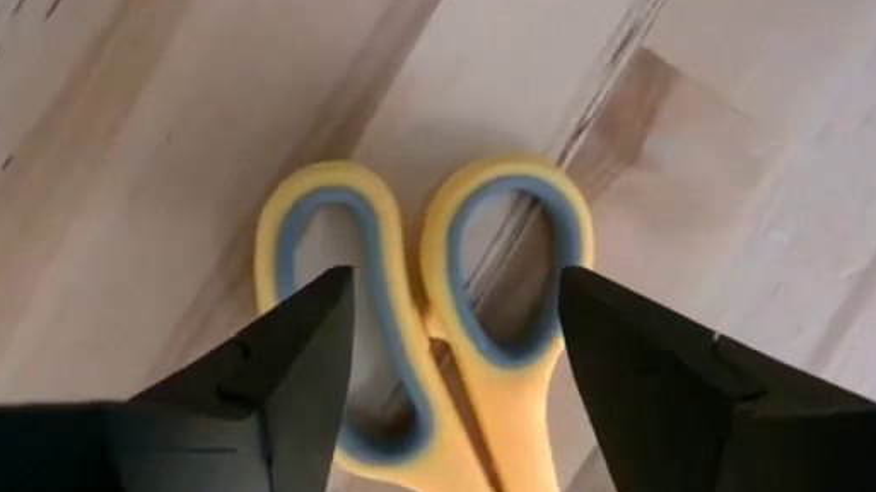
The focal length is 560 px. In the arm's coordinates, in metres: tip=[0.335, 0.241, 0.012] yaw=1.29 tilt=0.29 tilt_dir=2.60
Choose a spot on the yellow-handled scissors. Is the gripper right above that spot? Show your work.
Yellow-handled scissors: pixel (426, 460)
Spot straight below the gripper: (455, 277)
Offset right in the picture ≈ -0.006 m
Offset up in the picture ≈ -0.043 m
Picture right, in the arm's axes = (cos(yaw), sin(yaw)) = (cos(1.29), sin(1.29)) = (0.277, 0.961)
Picture up, in the arm's axes = (-sin(yaw), cos(yaw)) = (-0.961, 0.277)
Move = offset right · picture right + offset up · picture up = -0.006 · (0.277, 0.961) + (-0.043) · (-0.961, 0.277) = (0.040, -0.018) m
Goal = tip + move = (0.335, 0.241) + (0.040, -0.018) = (0.375, 0.223) m
Length of the move = √(0.040² + (-0.018)²) = 0.044 m
Lined up (within 0.02 m)? 0.044 ≥ 0.02, so no
